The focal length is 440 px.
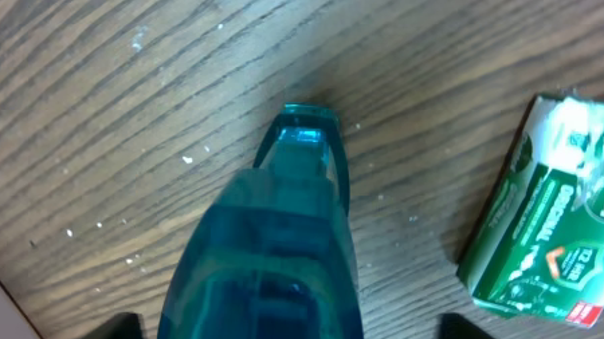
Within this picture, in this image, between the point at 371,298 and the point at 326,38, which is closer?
the point at 326,38

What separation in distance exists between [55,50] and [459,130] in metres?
0.181

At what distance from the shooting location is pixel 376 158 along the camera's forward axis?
7.70 inches

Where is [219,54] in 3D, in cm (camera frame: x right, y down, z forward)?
(-3.6, -5.0, 18.6)

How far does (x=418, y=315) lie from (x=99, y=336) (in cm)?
17.4

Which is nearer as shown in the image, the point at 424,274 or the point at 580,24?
the point at 580,24

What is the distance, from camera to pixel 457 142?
192mm

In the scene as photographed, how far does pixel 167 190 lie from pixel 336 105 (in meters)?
0.089

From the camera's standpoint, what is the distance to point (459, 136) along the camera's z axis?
19.1cm

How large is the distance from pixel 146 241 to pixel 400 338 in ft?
0.450

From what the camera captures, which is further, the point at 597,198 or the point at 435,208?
the point at 435,208

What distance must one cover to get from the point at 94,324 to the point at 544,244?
0.730ft

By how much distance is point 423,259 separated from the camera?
208 millimetres

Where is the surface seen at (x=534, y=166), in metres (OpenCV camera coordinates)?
(0.089, -0.001, 0.170)

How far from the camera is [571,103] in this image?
0.162 metres

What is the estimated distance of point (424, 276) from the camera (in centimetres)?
21.1

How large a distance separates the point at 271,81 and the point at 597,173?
13.0cm

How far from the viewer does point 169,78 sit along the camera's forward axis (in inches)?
7.50

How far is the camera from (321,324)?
0.070 metres

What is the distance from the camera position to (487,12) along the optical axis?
17.7cm

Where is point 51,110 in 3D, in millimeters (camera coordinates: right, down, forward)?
(-117, -28, 197)
